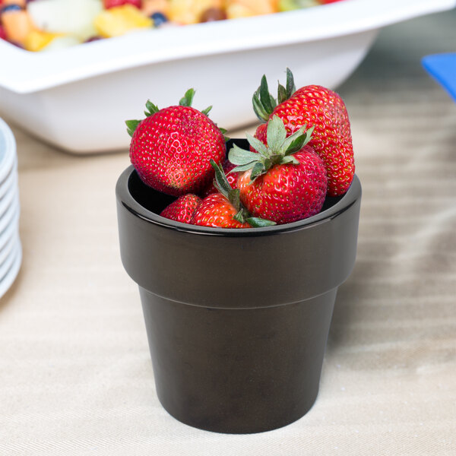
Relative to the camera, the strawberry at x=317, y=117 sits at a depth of 44.0 centimeters.
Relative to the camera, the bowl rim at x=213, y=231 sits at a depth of 41.8 centimeters.
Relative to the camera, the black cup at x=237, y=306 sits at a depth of 43.2 centimeters.
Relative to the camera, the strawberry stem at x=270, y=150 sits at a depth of 42.6 centimeters.
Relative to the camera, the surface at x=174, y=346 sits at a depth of 46.1 centimeters.
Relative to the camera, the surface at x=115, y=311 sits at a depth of 58.5 centimeters.
